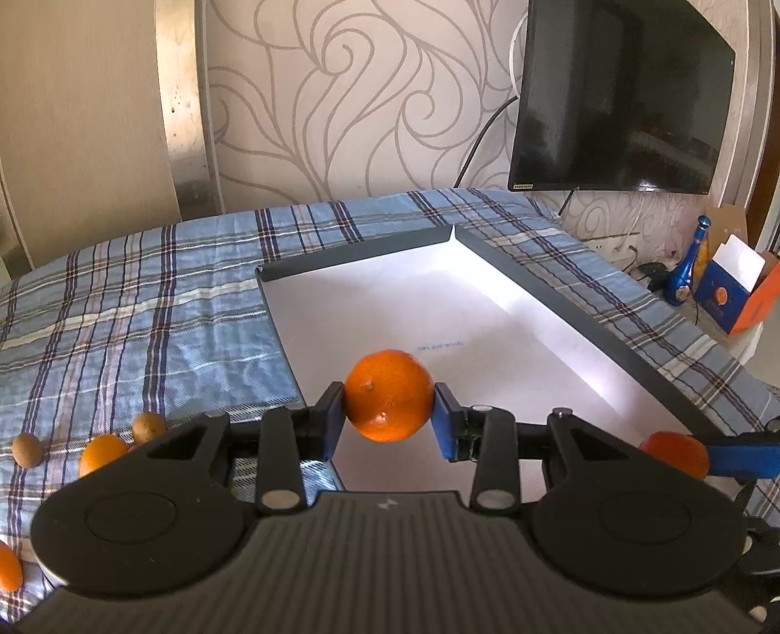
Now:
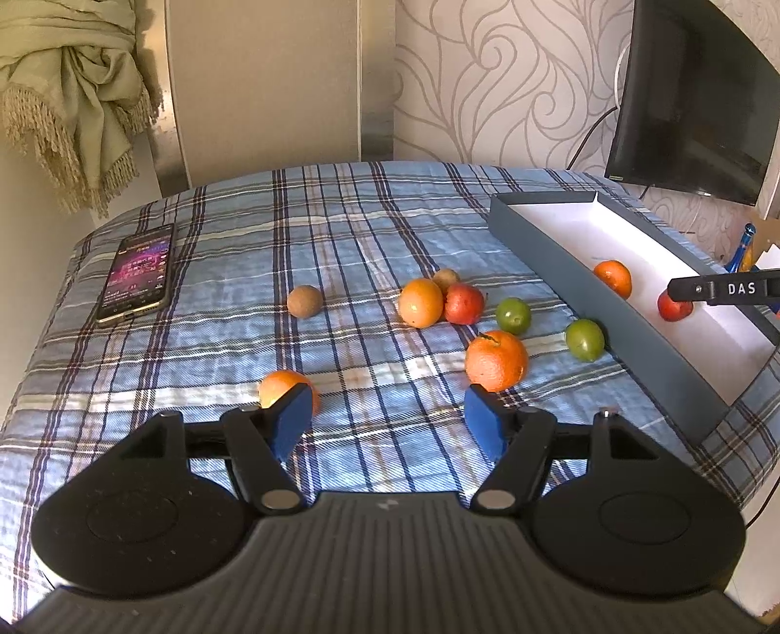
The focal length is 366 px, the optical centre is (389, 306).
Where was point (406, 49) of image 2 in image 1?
[228, 70]
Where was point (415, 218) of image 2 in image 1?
[183, 307]
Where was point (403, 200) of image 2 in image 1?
[187, 276]
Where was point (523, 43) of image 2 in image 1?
[382, 34]
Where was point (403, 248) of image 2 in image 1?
[142, 364]
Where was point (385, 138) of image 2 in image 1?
[208, 185]
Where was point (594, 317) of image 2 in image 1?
hidden
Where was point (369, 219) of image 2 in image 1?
[135, 313]
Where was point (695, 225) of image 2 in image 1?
[639, 225]
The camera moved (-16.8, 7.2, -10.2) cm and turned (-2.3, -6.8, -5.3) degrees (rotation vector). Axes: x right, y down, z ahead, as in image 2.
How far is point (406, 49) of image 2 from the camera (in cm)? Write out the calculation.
Match in image 1: (228, 70)
Lens distortion: too large to triangulate
Depth by eye ≈ 48.9 cm
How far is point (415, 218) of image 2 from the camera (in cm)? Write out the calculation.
Match in image 1: (183, 307)
Lens distortion: too large to triangulate
Depth by eye ≈ 39.3 cm
